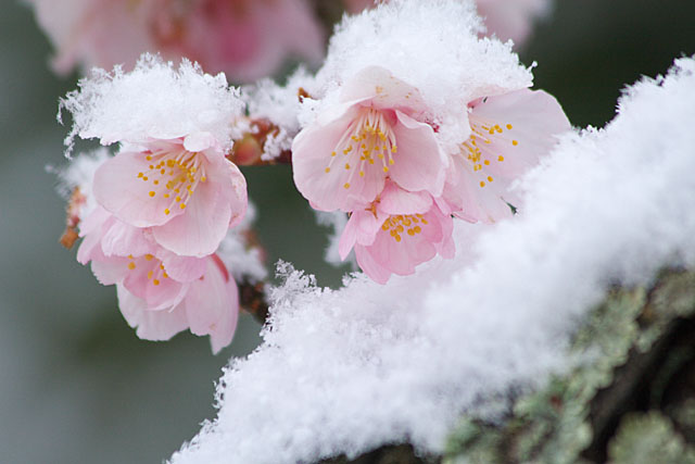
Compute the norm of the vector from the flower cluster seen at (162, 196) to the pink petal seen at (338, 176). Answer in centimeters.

Around 3.0 centimetres.

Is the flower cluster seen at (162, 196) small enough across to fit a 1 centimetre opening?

no

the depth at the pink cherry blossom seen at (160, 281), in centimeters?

That's 17.3 centimetres.

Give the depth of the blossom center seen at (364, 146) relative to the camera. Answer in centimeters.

Depth: 16.0 centimetres.

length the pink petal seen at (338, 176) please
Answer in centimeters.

It measures roughly 1.4 centimetres.

